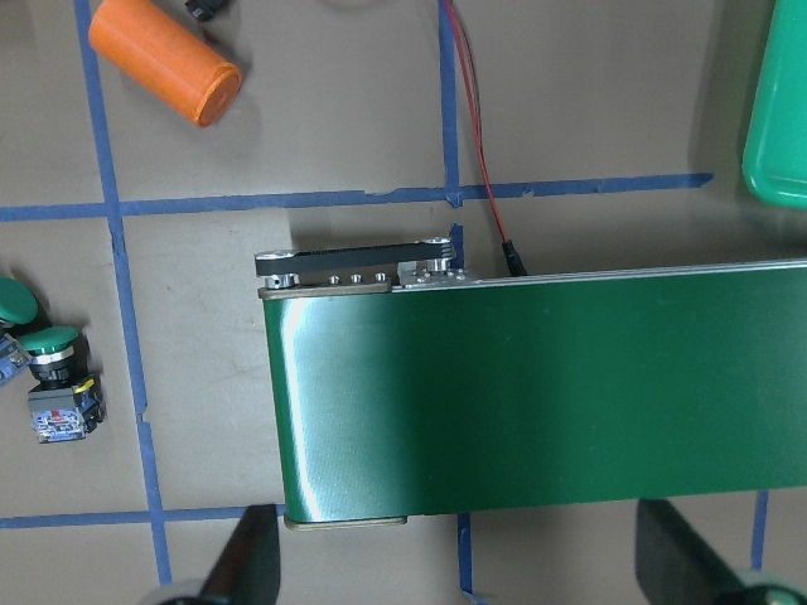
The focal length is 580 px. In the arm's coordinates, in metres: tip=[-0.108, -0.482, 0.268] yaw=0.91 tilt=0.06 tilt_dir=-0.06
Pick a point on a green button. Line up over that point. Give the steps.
Green button: at (18, 303)
Where the gripper would land: (419, 347)
Error right in the picture ≈ -0.272 m
Error up in the picture ≈ 0.026 m
Picture right, in the arm's axes = (cos(yaw), sin(yaw)) = (cos(0.91), sin(0.91)) = (0.614, 0.790)
Picture up, in the arm's axes = (-sin(yaw), cos(yaw)) = (-0.790, 0.614)
Move = error right * picture right + error up * picture up = -0.272 * (0.614, 0.790) + 0.026 * (-0.790, 0.614) = (-0.188, -0.199) m
Goal = tip + move = (-0.108, -0.482) + (-0.188, -0.199) = (-0.296, -0.681) m
Length of the move = sqrt((-0.188)^2 + (-0.199)^2) = 0.274 m
Already lined up (within 0.02 m)? 0.274 >= 0.02, so no
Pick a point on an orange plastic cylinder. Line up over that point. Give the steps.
Orange plastic cylinder: at (149, 47)
Where the gripper would land: (419, 347)
Error right in the picture ≈ -0.157 m
Error up in the picture ≈ 0.183 m
Picture right, in the arm's axes = (cos(yaw), sin(yaw)) = (cos(0.91), sin(0.91)) = (0.614, 0.790)
Picture up, in the arm's axes = (-sin(yaw), cos(yaw)) = (-0.790, 0.614)
Move = error right * picture right + error up * picture up = -0.157 * (0.614, 0.790) + 0.183 * (-0.790, 0.614) = (-0.241, -0.012) m
Goal = tip + move = (-0.108, -0.482) + (-0.241, -0.012) = (-0.349, -0.494) m
Length of the move = sqrt((-0.241)^2 + (-0.012)^2) = 0.241 m
Already lined up (within 0.02 m)? 0.241 >= 0.02, so no
